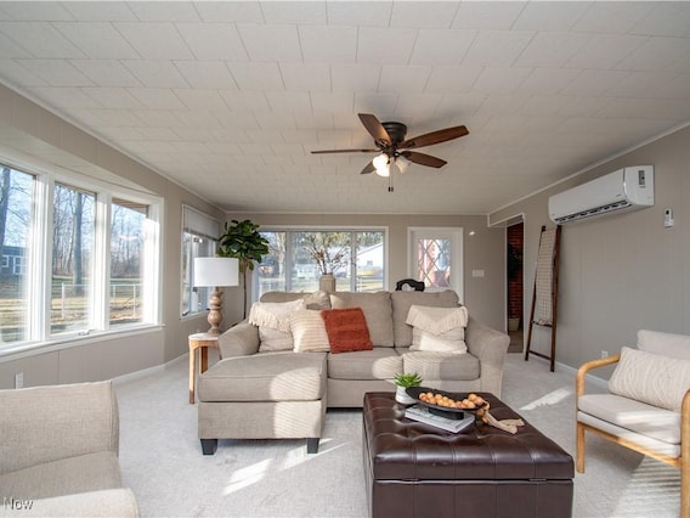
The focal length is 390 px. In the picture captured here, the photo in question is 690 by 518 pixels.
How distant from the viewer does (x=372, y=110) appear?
2881 millimetres

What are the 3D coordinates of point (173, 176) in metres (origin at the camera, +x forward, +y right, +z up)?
(4.98, -2.16, 1.03)

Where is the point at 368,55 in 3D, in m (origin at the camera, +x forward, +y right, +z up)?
(2.17, 0.13, 1.13)

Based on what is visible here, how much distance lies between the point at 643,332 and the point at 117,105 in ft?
12.9

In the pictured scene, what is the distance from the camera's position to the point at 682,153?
3.14 meters

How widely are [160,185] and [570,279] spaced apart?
5131 millimetres

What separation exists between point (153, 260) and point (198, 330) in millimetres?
1673

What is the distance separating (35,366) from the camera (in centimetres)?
320

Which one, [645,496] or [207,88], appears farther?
[207,88]

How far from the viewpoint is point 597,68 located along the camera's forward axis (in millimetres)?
2276

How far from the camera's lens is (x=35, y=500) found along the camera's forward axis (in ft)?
3.90

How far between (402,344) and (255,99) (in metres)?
2.44

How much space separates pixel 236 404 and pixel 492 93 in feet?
8.65

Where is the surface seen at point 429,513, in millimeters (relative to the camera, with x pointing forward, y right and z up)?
(1582, 344, -1035)

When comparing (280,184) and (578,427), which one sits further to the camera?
(280,184)

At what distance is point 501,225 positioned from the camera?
738 centimetres

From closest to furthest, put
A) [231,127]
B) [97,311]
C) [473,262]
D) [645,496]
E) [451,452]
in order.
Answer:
[451,452] → [645,496] → [231,127] → [97,311] → [473,262]

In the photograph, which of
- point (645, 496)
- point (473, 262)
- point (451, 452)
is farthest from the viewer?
point (473, 262)

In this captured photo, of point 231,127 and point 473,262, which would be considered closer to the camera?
point 231,127

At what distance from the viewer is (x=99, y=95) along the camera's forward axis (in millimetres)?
2742

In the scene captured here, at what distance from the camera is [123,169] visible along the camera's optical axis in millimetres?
3999

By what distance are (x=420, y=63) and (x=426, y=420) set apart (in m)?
1.94

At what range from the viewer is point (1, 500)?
121cm
